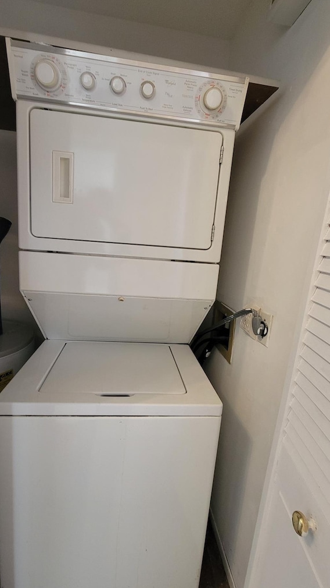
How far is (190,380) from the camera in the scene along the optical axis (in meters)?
1.13

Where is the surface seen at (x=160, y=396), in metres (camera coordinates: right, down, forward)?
(-0.02, 0.35, 0.99)

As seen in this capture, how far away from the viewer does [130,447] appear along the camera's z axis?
955 mm

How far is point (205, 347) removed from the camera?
1633 mm

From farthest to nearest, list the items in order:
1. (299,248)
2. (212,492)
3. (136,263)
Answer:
(212,492), (136,263), (299,248)

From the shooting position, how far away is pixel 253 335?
1.19 meters

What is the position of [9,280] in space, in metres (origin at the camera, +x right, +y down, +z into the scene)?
(-0.96, -0.08, 1.76)

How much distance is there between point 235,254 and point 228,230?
0.17 metres

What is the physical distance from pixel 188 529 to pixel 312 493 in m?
0.66

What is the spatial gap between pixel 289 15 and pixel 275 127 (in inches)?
13.9

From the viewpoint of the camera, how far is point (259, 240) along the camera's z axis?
47.6 inches

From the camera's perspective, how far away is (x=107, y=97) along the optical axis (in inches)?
39.0

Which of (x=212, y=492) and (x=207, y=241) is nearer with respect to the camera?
(x=207, y=241)

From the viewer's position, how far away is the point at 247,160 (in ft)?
4.55

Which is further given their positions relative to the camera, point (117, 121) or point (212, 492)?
point (212, 492)

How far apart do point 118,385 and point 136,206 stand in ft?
2.20

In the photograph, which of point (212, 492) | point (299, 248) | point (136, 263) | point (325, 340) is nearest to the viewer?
point (325, 340)

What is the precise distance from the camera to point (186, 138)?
109 cm

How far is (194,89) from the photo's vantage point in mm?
1024

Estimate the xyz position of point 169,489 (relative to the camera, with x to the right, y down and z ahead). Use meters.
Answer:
(0.01, 0.69, 1.01)

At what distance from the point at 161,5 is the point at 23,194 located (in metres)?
1.24

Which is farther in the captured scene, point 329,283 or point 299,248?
point 299,248

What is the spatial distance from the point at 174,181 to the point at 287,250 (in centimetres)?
49
